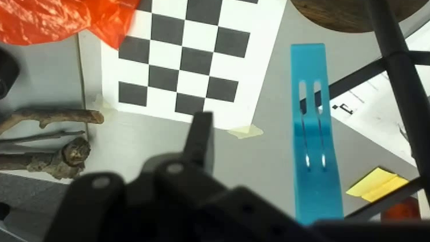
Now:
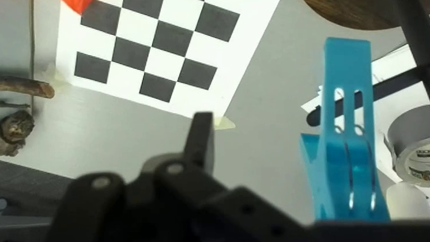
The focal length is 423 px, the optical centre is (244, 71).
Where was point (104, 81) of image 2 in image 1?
[144, 104]
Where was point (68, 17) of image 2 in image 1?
[108, 53]
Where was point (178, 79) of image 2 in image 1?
[206, 96]
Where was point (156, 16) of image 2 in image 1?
[180, 43]
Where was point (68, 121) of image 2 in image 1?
[118, 143]
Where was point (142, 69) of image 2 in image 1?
[175, 90]
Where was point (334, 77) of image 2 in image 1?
[297, 77]
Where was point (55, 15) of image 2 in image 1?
[97, 52]
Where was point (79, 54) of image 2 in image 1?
[120, 83]
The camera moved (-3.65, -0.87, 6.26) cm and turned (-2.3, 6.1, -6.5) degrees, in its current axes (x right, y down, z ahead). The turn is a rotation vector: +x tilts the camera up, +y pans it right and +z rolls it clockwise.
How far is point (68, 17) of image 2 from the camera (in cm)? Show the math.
In image 1: (108, 53)
Lens distortion: small
With the camera's turn undone = (108, 53) rotated by (2.3, -6.1, 6.5) degrees = (60, 16)
Disparity in x = 60 − 68 = -8 px, too small to triangulate
Depth by eye ≈ 46.5 cm
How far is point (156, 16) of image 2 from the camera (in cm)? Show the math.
In image 1: (180, 43)
Lens distortion: small
With the camera's turn undone = (180, 43) rotated by (2.3, -6.1, 6.5) degrees = (137, 15)
Disparity in x = 137 − 156 = -19 px
Pixels from centre = 137 − 244 = -107 px
Depth = (focal length × move right − pixels from centre × move ahead) / disparity = (423 × (-3.65) − (-107) × 6.26) / (-19) = (-1543.95 − (-669.82)) / (-19) = -874.13 / (-19) = 46.0 cm
